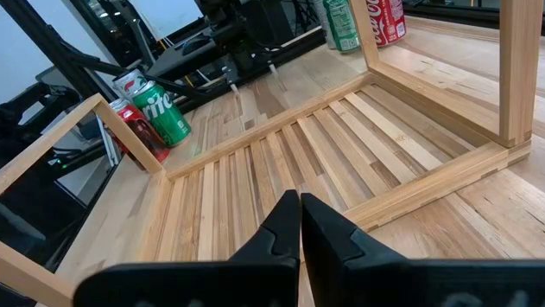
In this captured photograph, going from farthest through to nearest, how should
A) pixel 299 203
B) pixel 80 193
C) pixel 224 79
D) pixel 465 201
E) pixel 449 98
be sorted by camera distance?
pixel 80 193
pixel 224 79
pixel 449 98
pixel 465 201
pixel 299 203

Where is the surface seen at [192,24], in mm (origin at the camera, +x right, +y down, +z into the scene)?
(-906, -1456, 3158)

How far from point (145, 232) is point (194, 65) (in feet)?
2.79

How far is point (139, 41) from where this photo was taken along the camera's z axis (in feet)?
9.43

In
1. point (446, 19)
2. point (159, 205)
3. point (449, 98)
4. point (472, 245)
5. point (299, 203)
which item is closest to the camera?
point (299, 203)

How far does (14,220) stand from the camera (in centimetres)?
138.4

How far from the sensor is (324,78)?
0.53 metres

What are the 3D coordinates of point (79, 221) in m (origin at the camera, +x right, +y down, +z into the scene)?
(-0.340, 0.121, 0.497)

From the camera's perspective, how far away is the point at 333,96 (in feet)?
1.42

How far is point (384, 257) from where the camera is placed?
58 millimetres

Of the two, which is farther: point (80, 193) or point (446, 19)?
point (80, 193)

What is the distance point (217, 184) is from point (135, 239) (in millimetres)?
132

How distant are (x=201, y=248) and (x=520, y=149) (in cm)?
31.3

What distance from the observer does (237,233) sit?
303 millimetres

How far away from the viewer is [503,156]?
222mm

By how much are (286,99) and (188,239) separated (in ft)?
1.00

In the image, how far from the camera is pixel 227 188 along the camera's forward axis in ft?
1.24

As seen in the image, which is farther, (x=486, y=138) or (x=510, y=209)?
(x=486, y=138)

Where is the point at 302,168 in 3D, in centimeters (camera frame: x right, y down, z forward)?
(3.7, 1.8, 34.2)

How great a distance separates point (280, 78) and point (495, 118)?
0.44 meters

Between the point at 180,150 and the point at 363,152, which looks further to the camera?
the point at 180,150

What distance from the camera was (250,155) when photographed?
1.379 feet

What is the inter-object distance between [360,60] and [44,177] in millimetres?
852
